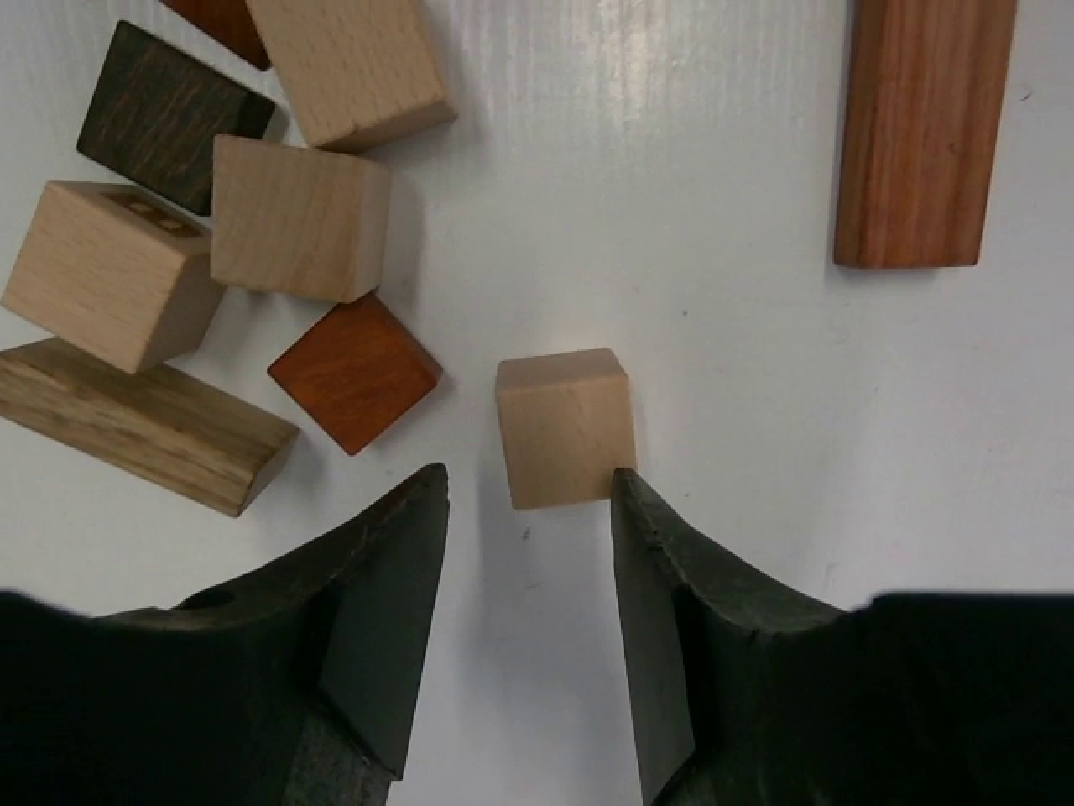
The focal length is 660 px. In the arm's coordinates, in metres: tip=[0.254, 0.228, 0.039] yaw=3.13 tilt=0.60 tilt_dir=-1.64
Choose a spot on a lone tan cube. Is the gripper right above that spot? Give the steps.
Lone tan cube: at (568, 427)
Spot straight below the gripper: (527, 478)
Gap right in the picture ≈ 0.010 m
Gap up in the picture ≈ 0.012 m
Picture right, in the arm's axes = (cos(yaw), sin(yaw)) = (cos(3.13), sin(3.13)) = (-1.000, 0.012)
Picture up, in the arm's axes = (-sin(yaw), cos(yaw)) = (-0.012, -1.000)
Move = gap right × picture right + gap up × picture up = 0.010 × (-1.000, 0.012) + 0.012 × (-0.012, -1.000) = (-0.010, -0.012) m
Target = tip + move = (0.254, 0.228) + (-0.010, -0.012) = (0.244, 0.216) m
Length of the move = √((-0.010)² + (-0.012)²) = 0.016 m
Lined up (within 0.02 m)? 0.016 < 0.02, so yes
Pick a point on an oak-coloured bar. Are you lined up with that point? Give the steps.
Oak-coloured bar: at (141, 429)
Spot straight below the gripper: (527, 478)
Gap right in the picture ≈ -0.084 m
Gap up in the picture ≈ 0.013 m
Picture right, in the arm's axes = (cos(yaw), sin(yaw)) = (cos(3.13), sin(3.13)) = (-1.000, 0.012)
Picture up, in the arm's axes = (-sin(yaw), cos(yaw)) = (-0.012, -1.000)
Move = gap right × picture right + gap up × picture up = -0.084 × (-1.000, 0.012) + 0.013 × (-0.012, -1.000) = (0.084, -0.014) m
Target = tip + move = (0.254, 0.228) + (0.084, -0.014) = (0.338, 0.214) m
Length of the move = √(0.084² + (-0.014)²) = 0.085 m
Lined up (within 0.02 m)? 0.085 ≥ 0.02, so no
